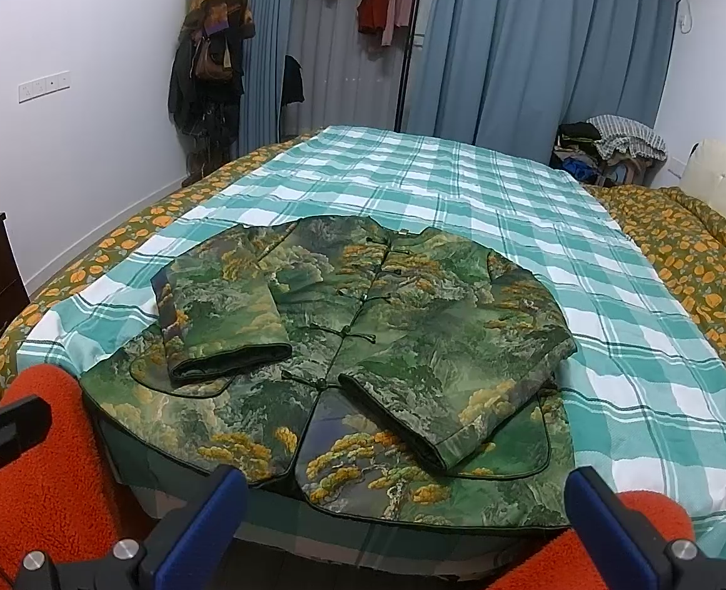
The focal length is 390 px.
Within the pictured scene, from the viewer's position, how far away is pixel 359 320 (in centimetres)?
50.3

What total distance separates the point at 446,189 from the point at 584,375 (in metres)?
0.831

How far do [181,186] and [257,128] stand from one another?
2.414 feet

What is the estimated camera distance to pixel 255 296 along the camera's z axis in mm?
505

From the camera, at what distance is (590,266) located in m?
0.844

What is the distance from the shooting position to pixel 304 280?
604 millimetres

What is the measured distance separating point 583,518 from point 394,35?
13.136 ft

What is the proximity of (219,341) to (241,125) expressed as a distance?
8.923 ft

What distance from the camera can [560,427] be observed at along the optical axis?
354 mm

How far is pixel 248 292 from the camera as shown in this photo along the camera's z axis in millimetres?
513

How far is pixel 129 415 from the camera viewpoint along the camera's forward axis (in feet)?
1.089

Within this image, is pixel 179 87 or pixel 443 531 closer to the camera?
pixel 443 531

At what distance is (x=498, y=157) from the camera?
67.73 inches

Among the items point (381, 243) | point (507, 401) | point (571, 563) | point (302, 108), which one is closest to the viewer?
point (571, 563)

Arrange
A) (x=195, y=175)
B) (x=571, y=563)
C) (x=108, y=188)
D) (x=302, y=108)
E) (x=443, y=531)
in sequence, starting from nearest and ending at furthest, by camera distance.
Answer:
(x=571, y=563), (x=443, y=531), (x=108, y=188), (x=195, y=175), (x=302, y=108)

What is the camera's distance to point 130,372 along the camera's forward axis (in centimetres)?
38.5

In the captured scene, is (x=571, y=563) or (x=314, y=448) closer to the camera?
(x=571, y=563)

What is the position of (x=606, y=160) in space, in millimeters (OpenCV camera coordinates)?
(1562, -964, 2070)

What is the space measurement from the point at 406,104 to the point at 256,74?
1.142m

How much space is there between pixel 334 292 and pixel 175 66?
99.65 inches

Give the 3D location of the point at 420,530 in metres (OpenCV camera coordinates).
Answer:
(0.047, 0.203, 0.284)

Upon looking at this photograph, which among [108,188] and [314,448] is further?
[108,188]

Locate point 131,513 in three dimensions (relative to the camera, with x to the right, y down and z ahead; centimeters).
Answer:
(-31.1, 26.3, 36.9)
